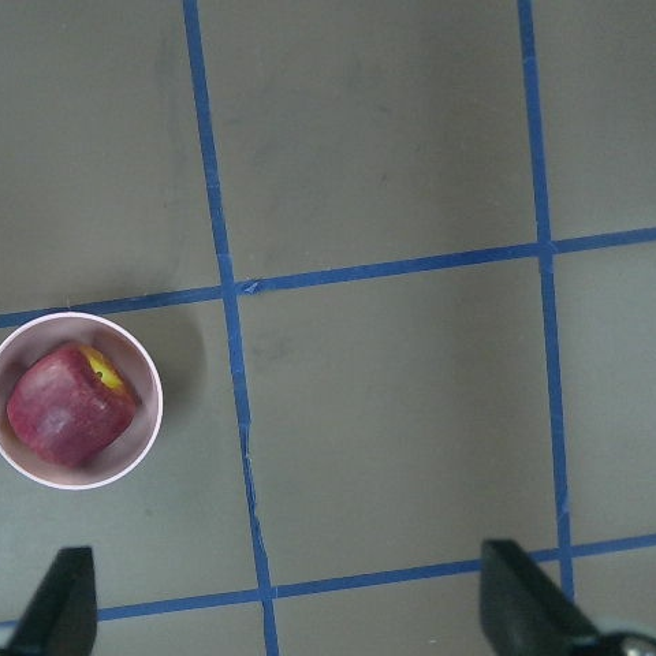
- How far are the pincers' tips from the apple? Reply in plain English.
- Right now, the apple is 277 millimeters from the gripper tips.
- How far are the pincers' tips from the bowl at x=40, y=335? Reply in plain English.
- Right now, the bowl at x=40, y=335 is 320 millimeters from the gripper tips.
